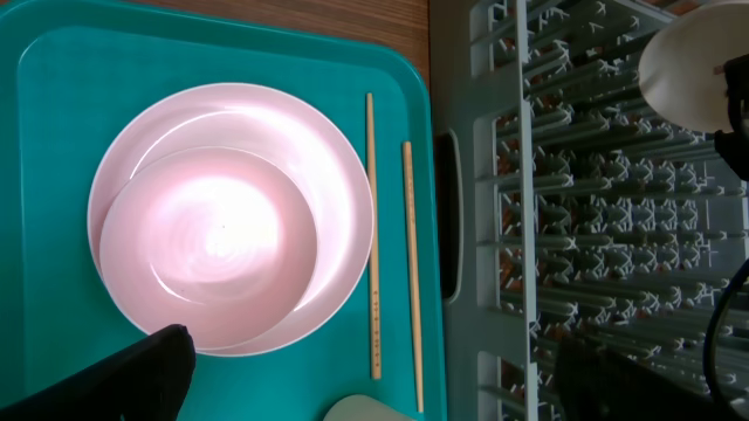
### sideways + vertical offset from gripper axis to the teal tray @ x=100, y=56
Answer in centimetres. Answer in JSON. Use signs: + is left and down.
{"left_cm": 17.7, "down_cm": -5.5}

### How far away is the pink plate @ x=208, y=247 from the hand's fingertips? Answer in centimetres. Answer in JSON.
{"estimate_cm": 20.3}

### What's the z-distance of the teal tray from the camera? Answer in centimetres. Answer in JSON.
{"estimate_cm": 24.2}

